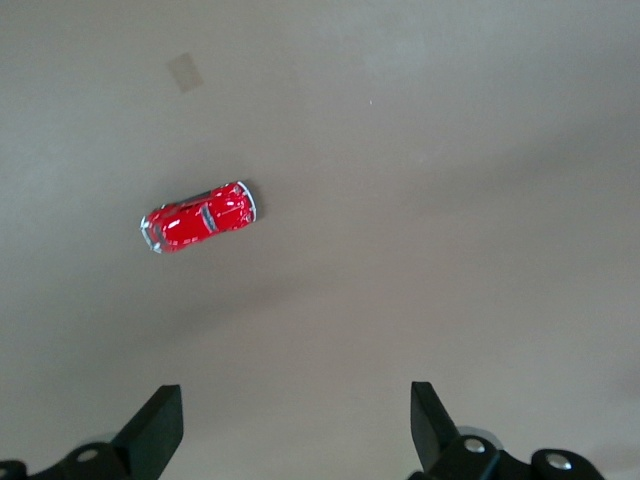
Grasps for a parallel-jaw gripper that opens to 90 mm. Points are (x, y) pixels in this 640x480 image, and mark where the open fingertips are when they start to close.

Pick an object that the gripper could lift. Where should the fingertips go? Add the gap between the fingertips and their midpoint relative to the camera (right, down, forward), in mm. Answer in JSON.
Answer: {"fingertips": [[185, 189], [210, 244]], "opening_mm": 61, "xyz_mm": [-127, -27, 394]}

